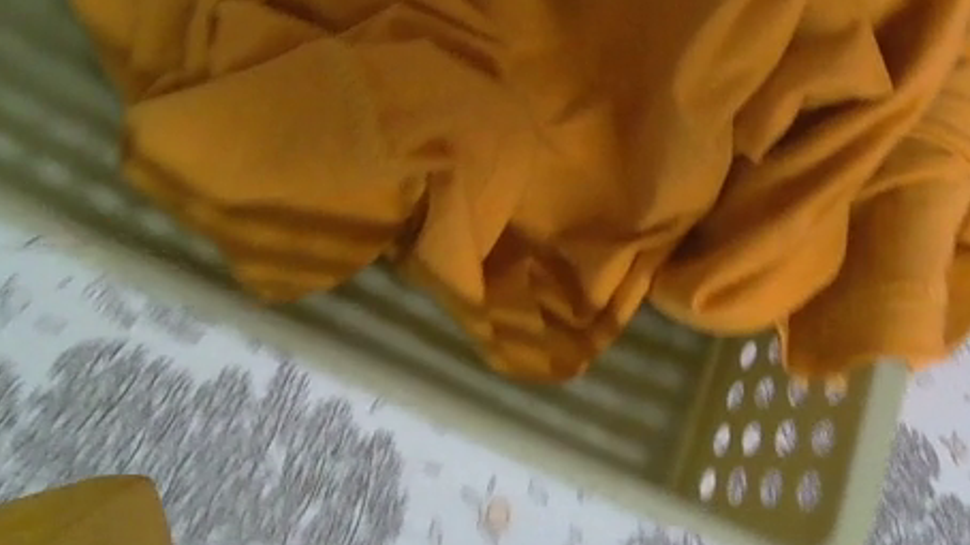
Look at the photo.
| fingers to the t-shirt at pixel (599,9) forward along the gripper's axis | 16.7 centimeters |
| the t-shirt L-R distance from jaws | 0.8 centimeters to the right |
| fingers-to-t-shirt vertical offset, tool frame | 1.8 centimeters up |
